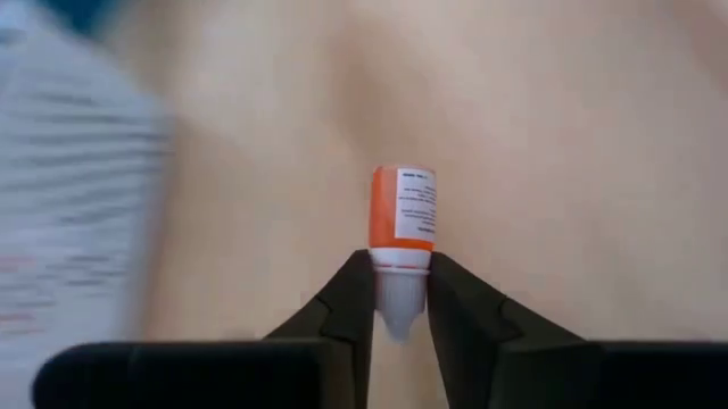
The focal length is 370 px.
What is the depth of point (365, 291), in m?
0.079
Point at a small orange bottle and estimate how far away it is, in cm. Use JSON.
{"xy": [403, 214], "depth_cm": 10.2}
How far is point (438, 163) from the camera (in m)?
0.147
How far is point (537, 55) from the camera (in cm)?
14.6
